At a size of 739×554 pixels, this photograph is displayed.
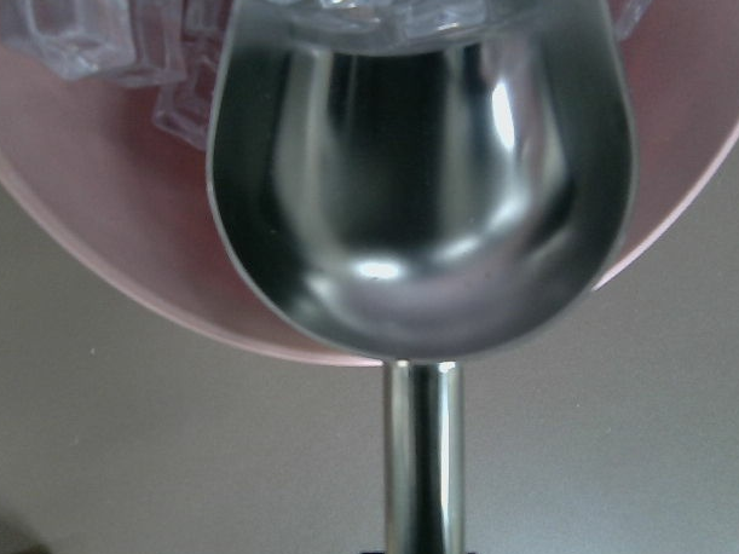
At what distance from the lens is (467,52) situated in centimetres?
13.5

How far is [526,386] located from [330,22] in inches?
7.33

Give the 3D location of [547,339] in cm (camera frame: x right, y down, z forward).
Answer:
(8.1, 2.9, 25.6)

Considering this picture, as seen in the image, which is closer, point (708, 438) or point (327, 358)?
point (327, 358)

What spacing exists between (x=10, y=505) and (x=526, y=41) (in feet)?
0.822

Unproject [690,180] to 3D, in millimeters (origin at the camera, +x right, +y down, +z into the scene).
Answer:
(96, -29, 167)

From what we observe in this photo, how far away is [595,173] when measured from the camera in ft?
0.440

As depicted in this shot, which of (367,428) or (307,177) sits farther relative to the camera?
(367,428)

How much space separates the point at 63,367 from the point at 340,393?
0.110 m

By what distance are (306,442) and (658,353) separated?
0.172m

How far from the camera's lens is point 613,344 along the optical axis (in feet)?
0.864

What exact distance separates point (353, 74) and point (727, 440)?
274 millimetres

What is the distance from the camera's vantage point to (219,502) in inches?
9.43

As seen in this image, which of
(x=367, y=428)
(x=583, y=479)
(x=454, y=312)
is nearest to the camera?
(x=454, y=312)

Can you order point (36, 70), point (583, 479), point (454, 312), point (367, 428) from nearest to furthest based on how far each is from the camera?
point (454, 312) < point (36, 70) < point (367, 428) < point (583, 479)

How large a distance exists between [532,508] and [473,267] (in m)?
0.189

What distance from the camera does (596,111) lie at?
0.137 m

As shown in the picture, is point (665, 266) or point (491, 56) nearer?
point (491, 56)

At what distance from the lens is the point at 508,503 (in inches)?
10.50

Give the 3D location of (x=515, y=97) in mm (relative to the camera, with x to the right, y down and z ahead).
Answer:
(35, -43, 135)

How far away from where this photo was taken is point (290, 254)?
13.0 cm

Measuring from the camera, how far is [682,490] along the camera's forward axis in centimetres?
28.5

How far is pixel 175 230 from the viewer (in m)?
0.155
